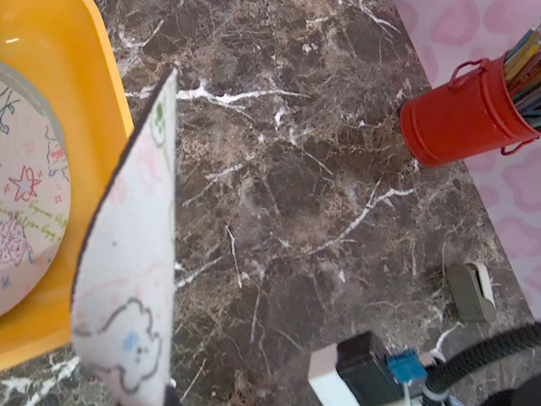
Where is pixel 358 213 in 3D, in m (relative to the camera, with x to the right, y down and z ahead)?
(0.091, 0.010, 0.497)

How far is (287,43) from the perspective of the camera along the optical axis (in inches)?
19.27

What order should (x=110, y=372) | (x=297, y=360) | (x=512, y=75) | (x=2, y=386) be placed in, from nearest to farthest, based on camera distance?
1. (x=110, y=372)
2. (x=2, y=386)
3. (x=297, y=360)
4. (x=512, y=75)

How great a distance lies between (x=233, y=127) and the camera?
41.1 centimetres

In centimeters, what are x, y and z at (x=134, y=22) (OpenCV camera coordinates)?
(-13.4, -17.0, 36.3)

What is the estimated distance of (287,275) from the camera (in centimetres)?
41.5

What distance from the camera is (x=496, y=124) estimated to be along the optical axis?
512mm

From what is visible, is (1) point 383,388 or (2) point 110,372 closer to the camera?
(2) point 110,372

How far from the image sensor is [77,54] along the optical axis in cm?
28.8

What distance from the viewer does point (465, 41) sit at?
67.2 cm

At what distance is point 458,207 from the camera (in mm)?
619

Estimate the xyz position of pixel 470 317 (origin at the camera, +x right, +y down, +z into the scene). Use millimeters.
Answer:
(218, 124, 555)

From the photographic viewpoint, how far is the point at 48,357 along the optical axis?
0.258 meters

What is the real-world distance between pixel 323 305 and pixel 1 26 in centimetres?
38.9

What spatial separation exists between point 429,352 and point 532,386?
10.98 inches

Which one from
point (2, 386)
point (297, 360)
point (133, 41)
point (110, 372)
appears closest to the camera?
point (110, 372)

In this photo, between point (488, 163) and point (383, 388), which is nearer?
point (383, 388)

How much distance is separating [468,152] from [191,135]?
0.353 metres

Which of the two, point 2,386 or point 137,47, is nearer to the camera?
point 2,386

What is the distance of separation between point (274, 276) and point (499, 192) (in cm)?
44.8

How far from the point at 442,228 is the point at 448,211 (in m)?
0.030

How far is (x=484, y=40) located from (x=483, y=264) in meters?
0.299

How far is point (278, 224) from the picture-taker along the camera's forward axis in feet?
1.378
